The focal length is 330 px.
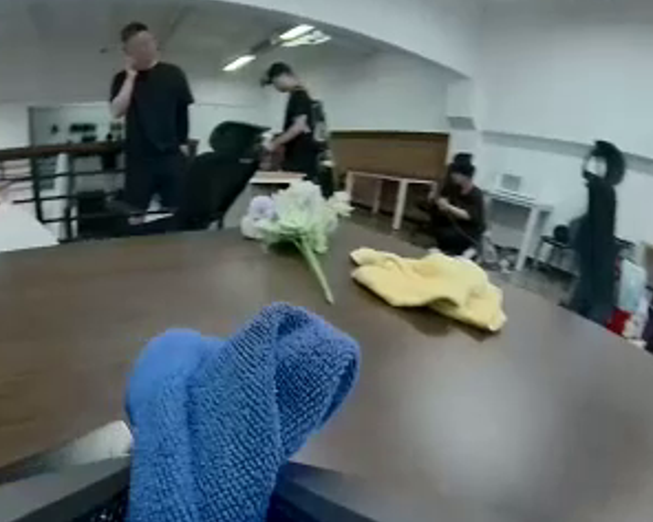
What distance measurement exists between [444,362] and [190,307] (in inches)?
9.67

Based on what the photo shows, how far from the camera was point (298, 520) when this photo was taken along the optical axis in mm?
67

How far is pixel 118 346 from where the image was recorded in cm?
22.7

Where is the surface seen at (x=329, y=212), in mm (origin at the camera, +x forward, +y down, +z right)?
(577, -81, 7)

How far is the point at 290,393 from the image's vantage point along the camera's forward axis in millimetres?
91

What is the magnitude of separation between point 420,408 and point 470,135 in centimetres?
486.6

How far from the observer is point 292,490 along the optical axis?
0.074 meters

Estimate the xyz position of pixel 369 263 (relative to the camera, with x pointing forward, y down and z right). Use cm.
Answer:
(50.5, 0.3, 6.2)

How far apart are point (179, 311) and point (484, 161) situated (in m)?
4.731

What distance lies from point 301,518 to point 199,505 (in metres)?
0.025

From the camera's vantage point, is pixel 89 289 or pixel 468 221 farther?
pixel 468 221

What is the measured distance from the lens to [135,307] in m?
0.295

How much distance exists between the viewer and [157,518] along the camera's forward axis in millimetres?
58

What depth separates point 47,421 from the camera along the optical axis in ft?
0.450

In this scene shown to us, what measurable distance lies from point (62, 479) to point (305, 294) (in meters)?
0.343

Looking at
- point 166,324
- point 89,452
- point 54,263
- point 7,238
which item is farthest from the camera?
point 7,238

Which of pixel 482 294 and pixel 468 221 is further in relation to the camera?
pixel 468 221

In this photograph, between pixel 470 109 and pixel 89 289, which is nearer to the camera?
pixel 89 289

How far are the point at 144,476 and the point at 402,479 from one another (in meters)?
0.152

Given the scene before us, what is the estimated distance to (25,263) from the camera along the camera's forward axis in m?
0.352

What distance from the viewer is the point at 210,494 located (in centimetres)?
6.7

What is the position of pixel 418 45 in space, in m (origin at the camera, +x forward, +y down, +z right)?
(3.586, -2.359, 1.138)

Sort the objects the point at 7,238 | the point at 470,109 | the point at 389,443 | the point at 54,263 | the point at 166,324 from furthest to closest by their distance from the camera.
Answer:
the point at 470,109, the point at 7,238, the point at 54,263, the point at 166,324, the point at 389,443
